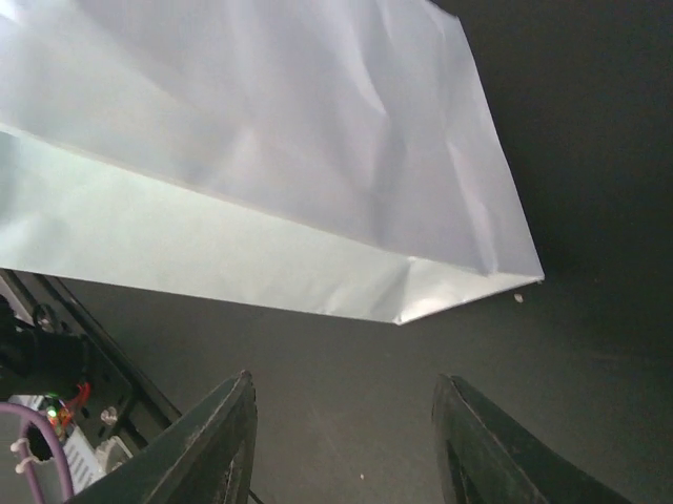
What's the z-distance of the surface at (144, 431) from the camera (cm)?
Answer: about 38.3 centimeters
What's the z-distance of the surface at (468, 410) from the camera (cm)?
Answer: about 7.7 centimeters
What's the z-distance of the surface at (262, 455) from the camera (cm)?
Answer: about 32.2 centimeters
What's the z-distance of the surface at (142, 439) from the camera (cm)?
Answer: about 38.3 centimeters
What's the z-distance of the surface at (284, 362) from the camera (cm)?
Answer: about 33.9 centimeters
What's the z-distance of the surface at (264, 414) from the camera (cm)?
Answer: about 33.3 centimeters
